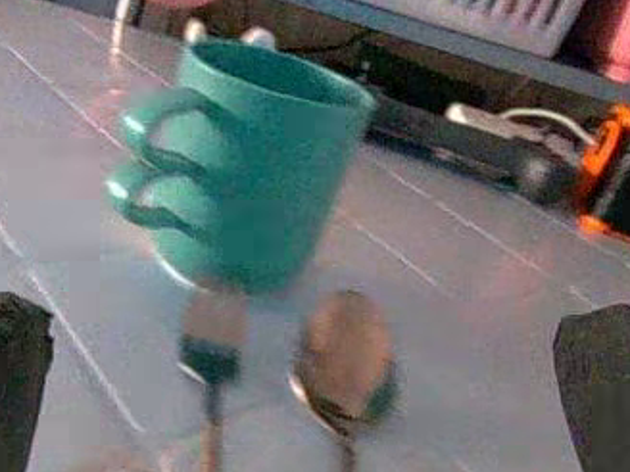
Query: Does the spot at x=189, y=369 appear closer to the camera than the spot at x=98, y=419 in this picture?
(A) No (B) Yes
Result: A
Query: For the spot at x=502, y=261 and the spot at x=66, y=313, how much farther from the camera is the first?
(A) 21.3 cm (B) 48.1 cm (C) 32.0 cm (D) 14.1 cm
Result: A
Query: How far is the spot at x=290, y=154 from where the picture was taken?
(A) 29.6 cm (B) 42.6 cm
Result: A
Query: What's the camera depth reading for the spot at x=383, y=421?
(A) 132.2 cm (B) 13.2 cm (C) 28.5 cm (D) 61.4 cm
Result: C
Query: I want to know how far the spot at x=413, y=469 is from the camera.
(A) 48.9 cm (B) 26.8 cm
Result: B
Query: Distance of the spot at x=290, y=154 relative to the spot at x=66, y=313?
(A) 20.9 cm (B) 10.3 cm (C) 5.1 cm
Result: B
